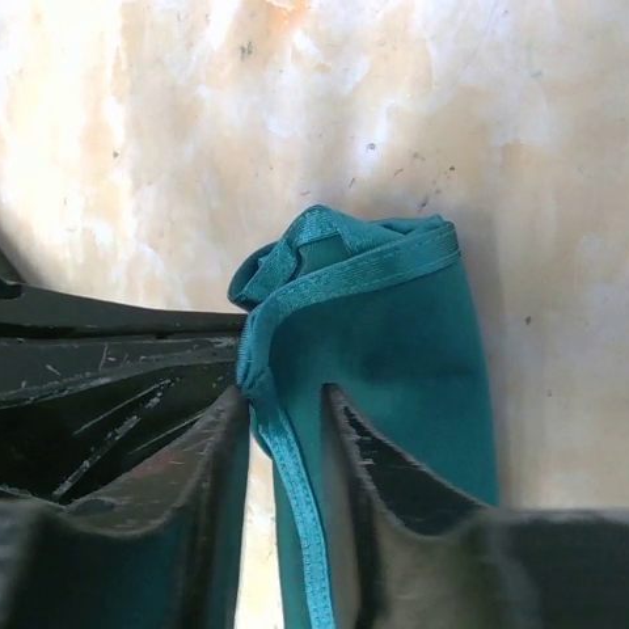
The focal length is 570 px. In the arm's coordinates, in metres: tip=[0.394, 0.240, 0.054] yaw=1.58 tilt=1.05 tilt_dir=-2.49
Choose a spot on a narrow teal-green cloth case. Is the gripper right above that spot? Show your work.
Narrow teal-green cloth case: at (351, 291)
Spot straight below the gripper: (372, 377)
Error right in the picture ≈ 0.018 m, ignoring height (the point only appears left of the landing spot because of the viewpoint)
Error up in the picture ≈ 0.028 m
Picture right, in the arm's axes = (cos(yaw), sin(yaw)) = (cos(1.58), sin(1.58)) = (-0.009, 1.000)
Picture up, in the arm's axes = (-sin(yaw), cos(yaw)) = (-1.000, -0.009)
Move = error right × picture right + error up × picture up = 0.018 × (-0.009, 1.000) + 0.028 × (-1.000, -0.009) = (-0.028, 0.018) m
Goal = tip + move = (0.394, 0.240) + (-0.028, 0.018) = (0.366, 0.258) m
Distance to move = √((-0.028)² + 0.018²) = 0.033 m
Lined up (within 0.02 m)? 0.033 ≥ 0.02, so no
